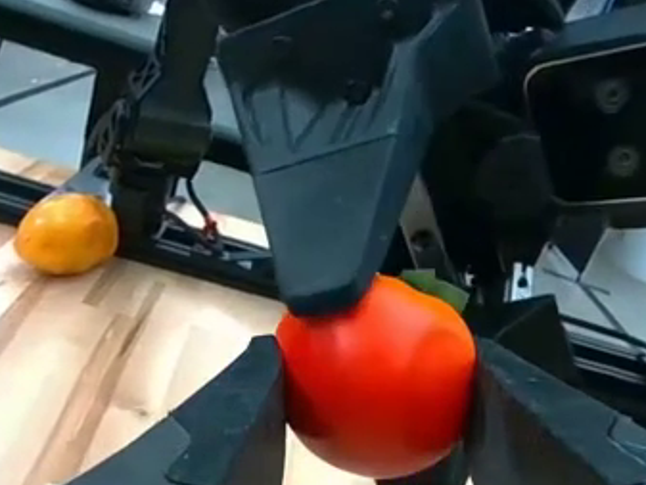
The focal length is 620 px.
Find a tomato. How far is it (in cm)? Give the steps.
Location: (378, 361)
Opposite edges: (369, 291), (394, 476)
Size in the image = √((394 - 369)² + (476 - 291)²) = 187 px
True size ≈ 2.8 cm
Depth = focal length × true size / size in the image = 620 × 2.8 / 187 = 9.3 cm
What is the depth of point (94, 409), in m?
0.40
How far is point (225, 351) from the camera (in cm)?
50.5
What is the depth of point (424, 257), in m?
0.17
